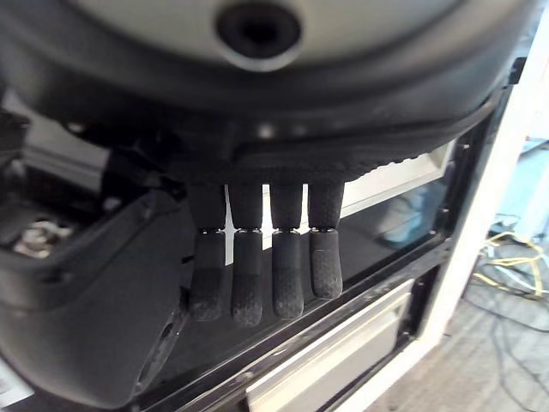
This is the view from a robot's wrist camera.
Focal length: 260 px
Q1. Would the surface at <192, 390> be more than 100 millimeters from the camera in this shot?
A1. yes

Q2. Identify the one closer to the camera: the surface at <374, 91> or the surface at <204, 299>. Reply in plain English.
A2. Between the surface at <374, 91> and the surface at <204, 299>, the one closer to the camera is the surface at <374, 91>.

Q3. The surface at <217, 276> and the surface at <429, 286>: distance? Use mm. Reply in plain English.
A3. The surface at <217, 276> and the surface at <429, 286> sit about 499 millimeters from each other.

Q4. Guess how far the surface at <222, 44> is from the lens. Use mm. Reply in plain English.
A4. From the lens, the surface at <222, 44> is about 44 millimeters away.

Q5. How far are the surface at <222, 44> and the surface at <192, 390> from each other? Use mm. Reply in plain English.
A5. Straight-line distance, the surface at <222, 44> to the surface at <192, 390>: 272 millimeters.

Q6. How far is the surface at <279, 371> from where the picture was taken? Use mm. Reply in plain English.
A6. The image puts the surface at <279, 371> at a depth of 289 millimeters.

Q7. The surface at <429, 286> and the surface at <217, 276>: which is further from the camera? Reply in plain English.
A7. Of the surface at <429, 286> and the surface at <217, 276>, the more distant from the viewpoint is the surface at <429, 286>.

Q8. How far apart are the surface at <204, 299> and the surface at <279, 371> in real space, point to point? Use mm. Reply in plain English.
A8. The actual distance between the surface at <204, 299> and the surface at <279, 371> is close to 229 millimeters.

